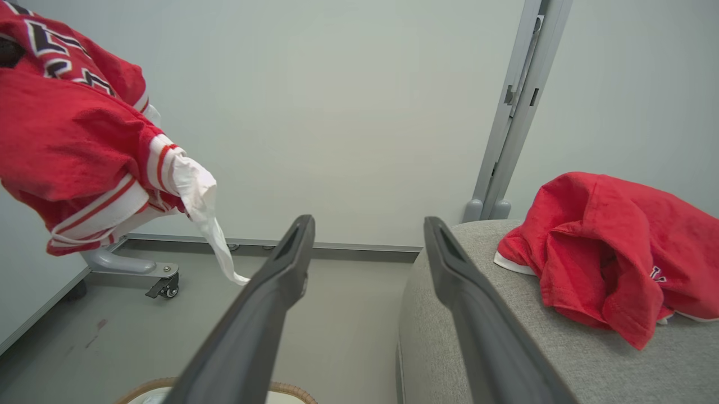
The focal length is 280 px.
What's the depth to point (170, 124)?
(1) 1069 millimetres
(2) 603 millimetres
(2)
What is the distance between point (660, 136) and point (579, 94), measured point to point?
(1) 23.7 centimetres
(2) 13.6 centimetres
(1)
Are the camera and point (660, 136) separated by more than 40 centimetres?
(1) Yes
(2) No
(1)
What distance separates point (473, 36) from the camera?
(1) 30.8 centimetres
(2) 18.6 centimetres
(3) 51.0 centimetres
(3)
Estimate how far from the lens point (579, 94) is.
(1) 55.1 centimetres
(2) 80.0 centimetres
(1)
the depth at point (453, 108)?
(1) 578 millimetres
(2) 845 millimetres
(1)
